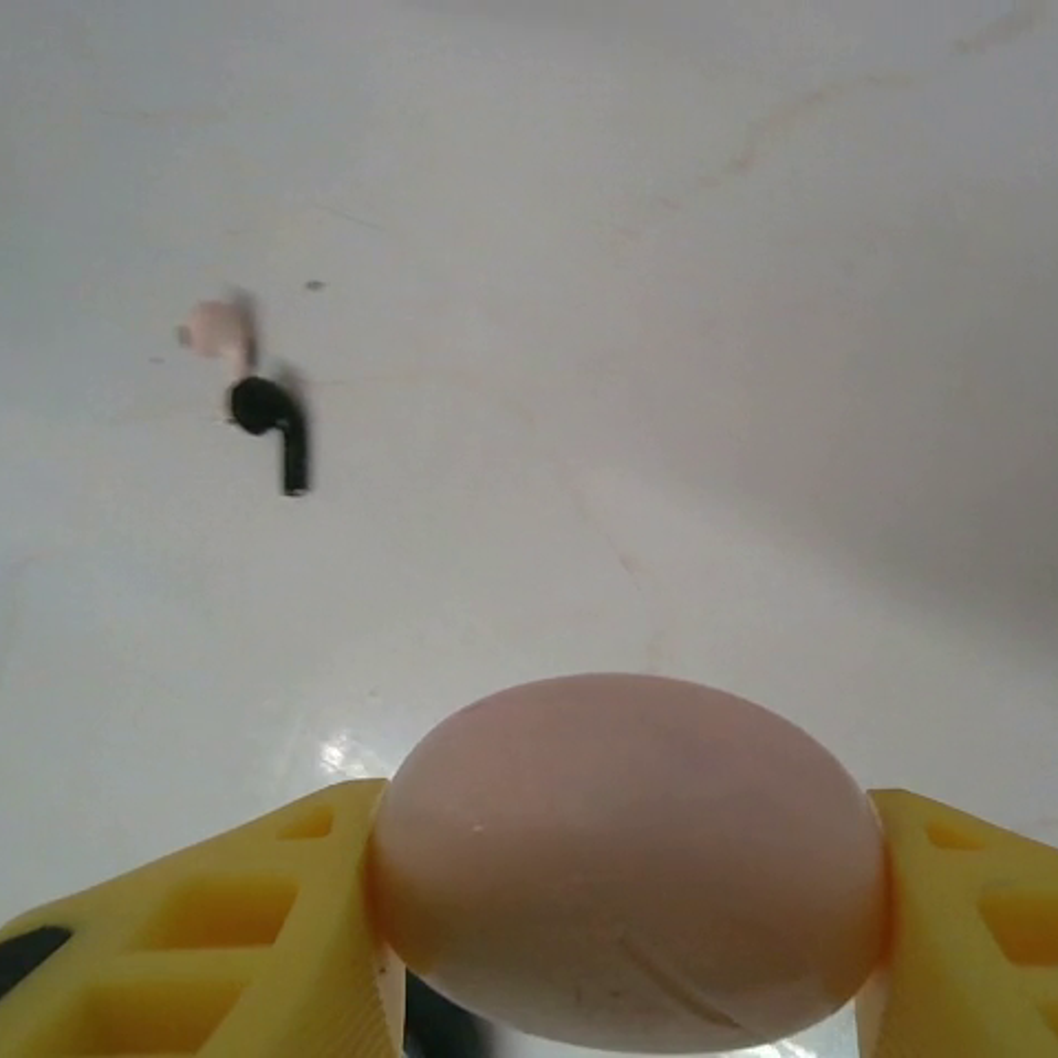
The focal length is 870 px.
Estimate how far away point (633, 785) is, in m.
0.068
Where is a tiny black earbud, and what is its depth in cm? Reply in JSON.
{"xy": [263, 406], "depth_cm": 22.7}
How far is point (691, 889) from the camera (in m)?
0.066
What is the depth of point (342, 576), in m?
0.225
